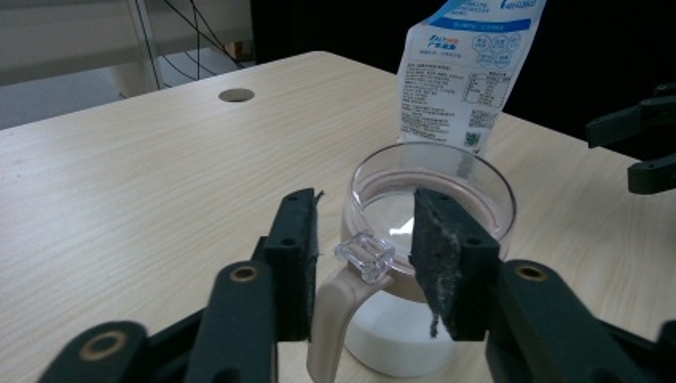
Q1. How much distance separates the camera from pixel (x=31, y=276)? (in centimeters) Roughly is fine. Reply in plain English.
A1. The estimated depth of pixel (x=31, y=276) from the camera is 23 cm.

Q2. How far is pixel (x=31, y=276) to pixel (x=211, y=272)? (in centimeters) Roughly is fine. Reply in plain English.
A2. The distance of pixel (x=31, y=276) from pixel (x=211, y=272) is about 12 cm.

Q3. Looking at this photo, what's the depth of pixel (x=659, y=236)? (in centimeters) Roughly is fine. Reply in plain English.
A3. In camera coordinates, pixel (x=659, y=236) has a depth of 30 cm.

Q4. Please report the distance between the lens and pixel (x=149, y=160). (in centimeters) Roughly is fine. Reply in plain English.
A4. In camera coordinates, pixel (x=149, y=160) has a depth of 34 cm.

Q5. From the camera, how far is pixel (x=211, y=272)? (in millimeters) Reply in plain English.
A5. From where the picture was taken, pixel (x=211, y=272) is about 242 mm away.

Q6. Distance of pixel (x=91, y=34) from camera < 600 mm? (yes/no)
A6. No

